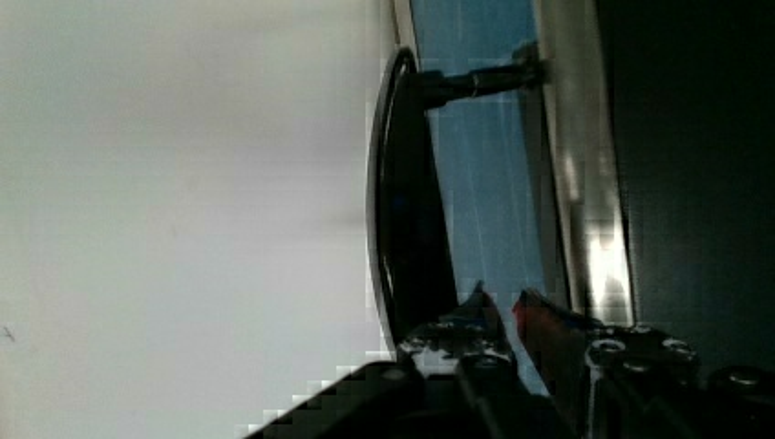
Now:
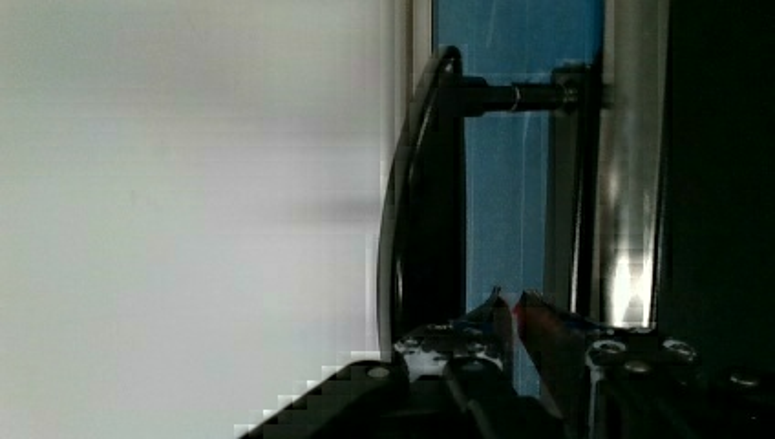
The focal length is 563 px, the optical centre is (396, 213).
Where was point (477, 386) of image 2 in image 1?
on the gripper
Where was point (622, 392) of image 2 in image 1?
on the gripper
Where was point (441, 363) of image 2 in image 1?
on the gripper
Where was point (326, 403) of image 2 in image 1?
on the gripper
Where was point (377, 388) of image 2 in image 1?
on the gripper
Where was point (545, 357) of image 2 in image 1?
on the gripper
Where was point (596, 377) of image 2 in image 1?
on the gripper
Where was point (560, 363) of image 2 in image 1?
on the gripper
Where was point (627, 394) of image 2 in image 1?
on the gripper
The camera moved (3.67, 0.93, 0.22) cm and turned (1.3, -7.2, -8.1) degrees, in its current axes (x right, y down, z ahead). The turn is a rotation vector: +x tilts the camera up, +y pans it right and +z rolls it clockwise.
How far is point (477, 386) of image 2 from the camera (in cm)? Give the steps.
In image 1: it moves with the camera, so can't triangulate
Estimated depth ≈ 10.2 cm
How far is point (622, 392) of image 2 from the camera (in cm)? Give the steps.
In image 1: it moves with the camera, so can't triangulate
Estimated depth ≈ 11.8 cm
